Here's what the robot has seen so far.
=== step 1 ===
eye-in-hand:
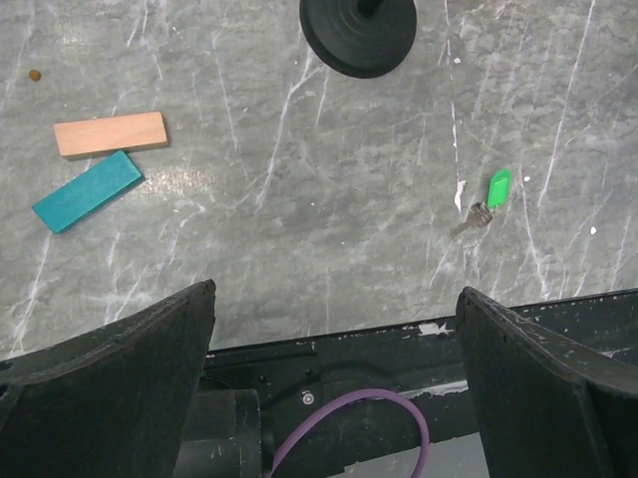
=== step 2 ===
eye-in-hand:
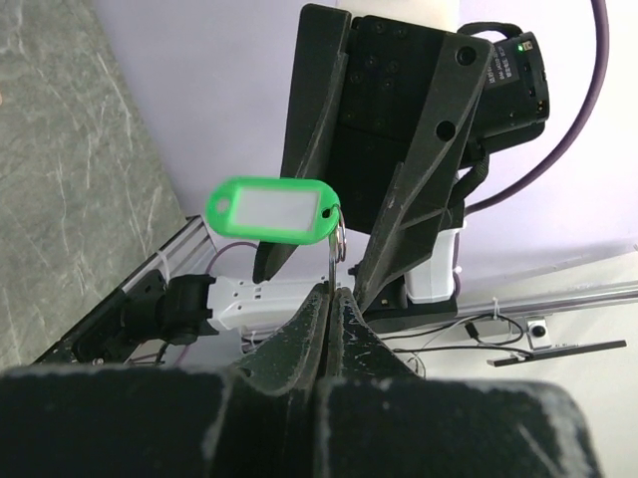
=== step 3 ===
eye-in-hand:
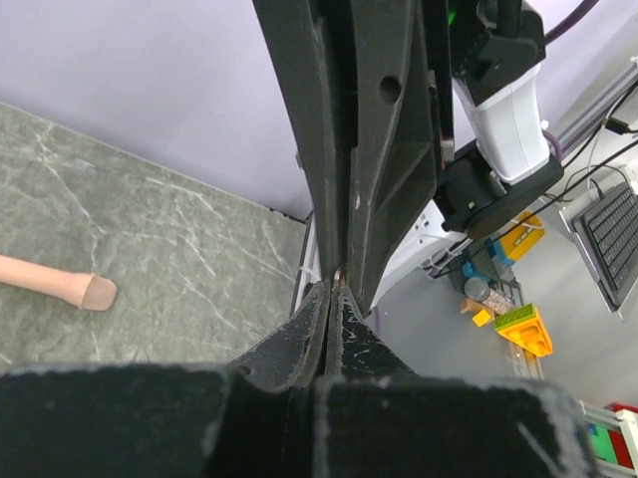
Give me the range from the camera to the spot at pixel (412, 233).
20.8 in
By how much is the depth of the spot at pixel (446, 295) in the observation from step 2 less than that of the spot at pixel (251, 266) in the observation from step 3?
10.6 in
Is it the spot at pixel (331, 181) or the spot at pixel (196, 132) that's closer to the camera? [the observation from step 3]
the spot at pixel (331, 181)
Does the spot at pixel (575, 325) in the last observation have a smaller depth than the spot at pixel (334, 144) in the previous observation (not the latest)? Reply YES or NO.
NO
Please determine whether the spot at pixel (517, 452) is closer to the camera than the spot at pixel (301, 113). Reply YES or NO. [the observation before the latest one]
YES
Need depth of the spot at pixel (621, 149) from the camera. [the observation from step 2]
29.5 in
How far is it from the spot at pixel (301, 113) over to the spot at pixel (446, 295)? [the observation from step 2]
14.9 in
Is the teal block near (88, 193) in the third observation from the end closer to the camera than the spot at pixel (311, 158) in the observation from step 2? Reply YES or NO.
NO
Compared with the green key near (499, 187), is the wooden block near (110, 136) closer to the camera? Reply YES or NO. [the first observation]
YES
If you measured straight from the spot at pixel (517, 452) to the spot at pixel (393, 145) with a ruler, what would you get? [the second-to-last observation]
7.4 in
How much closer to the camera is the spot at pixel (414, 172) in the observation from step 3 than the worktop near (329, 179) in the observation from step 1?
8.9 in
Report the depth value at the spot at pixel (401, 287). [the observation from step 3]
35.3 in
